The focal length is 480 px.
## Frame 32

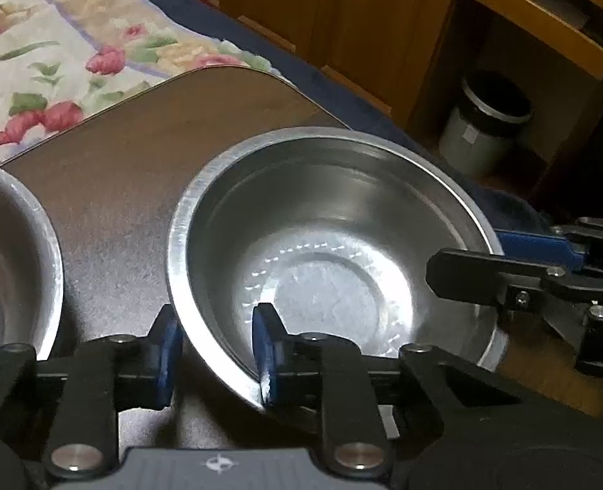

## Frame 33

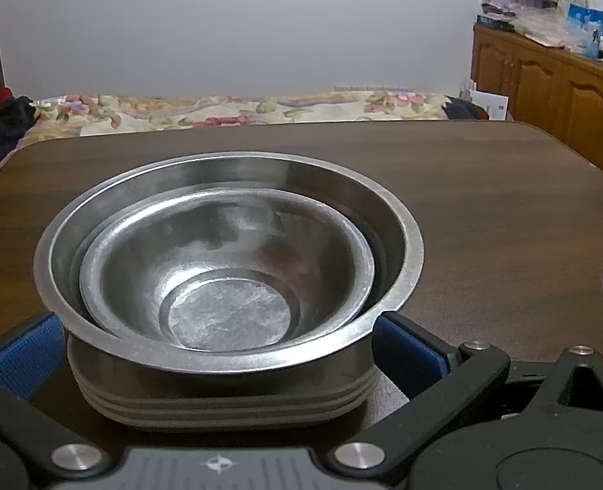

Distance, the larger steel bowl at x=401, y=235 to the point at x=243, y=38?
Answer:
The actual distance between the larger steel bowl at x=401, y=235 and the point at x=243, y=38 is close to 80.8 in.
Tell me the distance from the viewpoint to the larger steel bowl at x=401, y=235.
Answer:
The range from the camera to the larger steel bowl at x=401, y=235 is 8.3 in.
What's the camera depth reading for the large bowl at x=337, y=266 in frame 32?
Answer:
The camera is separated from the large bowl at x=337, y=266 in frame 32 by 8.0 in.
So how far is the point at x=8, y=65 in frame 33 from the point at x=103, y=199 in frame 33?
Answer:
Measured in 3D, the distance from the point at x=8, y=65 in frame 33 to the point at x=103, y=199 in frame 33 is 87.8 in.
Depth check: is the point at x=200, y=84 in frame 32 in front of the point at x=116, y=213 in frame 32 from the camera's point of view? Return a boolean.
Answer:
False
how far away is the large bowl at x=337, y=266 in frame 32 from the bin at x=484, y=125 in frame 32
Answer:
Straight-line distance, the bin at x=484, y=125 in frame 32 to the large bowl at x=337, y=266 in frame 32: 48.2 in.
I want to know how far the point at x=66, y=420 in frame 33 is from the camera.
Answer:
The depth at the point at x=66, y=420 in frame 33 is 7.6 in.
